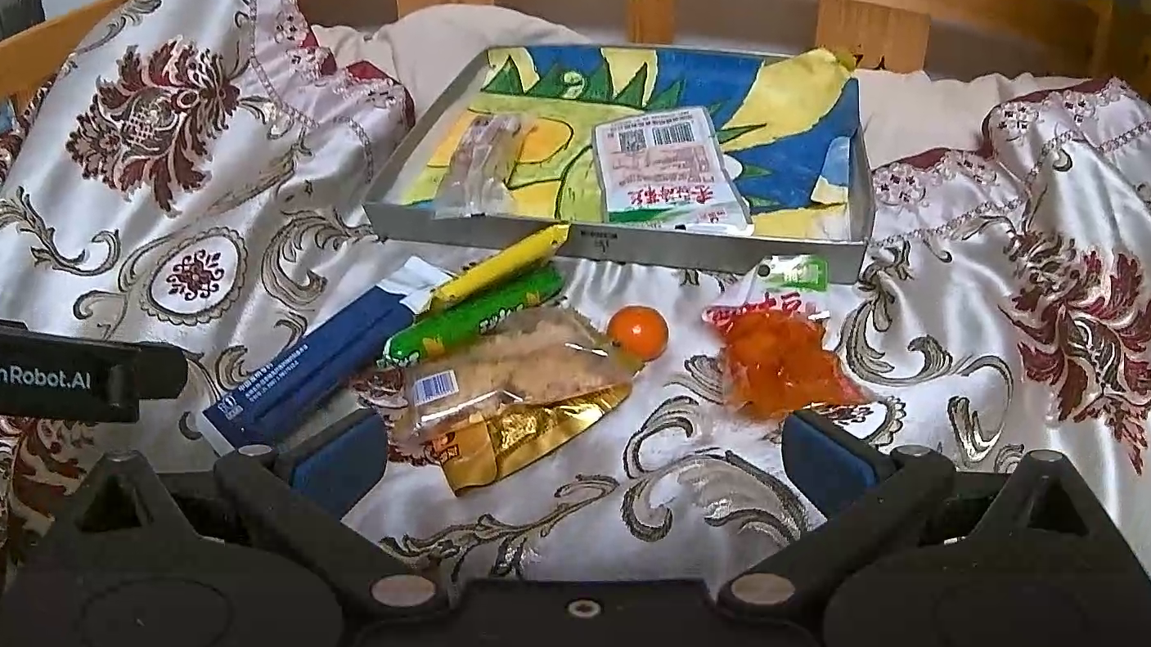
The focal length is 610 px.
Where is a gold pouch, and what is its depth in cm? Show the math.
Position in the image: (529, 432)
Edge pixels: (521, 405), (546, 456)
Apparent size = sqrt((546 - 521)**2 + (456 - 405)**2) = 57 px
True size ~ 2.7 cm
Depth = focal length * true size / apparent size = 610 * 2.7 / 57 = 28.9 cm
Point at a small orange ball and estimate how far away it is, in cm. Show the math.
Position in the image: (637, 334)
Edge pixels: (611, 316), (667, 345)
Apparent size = sqrt((667 - 611)**2 + (345 - 316)**2) = 63 px
True size ~ 3.5 cm
Depth = focal length * true size / apparent size = 610 * 3.5 / 63 = 33.9 cm
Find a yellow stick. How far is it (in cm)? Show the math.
Position in the image: (496, 268)
Edge pixels: (430, 302), (567, 233)
Apparent size = sqrt((567 - 430)**2 + (302 - 233)**2) = 153 px
True size ~ 9.0 cm
Depth = focal length * true size / apparent size = 610 * 9.0 / 153 = 35.9 cm
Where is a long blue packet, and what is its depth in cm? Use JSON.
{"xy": [333, 358], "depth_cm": 30.8}
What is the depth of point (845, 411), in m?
0.247
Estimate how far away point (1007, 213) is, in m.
0.375
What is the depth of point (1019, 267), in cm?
31.4
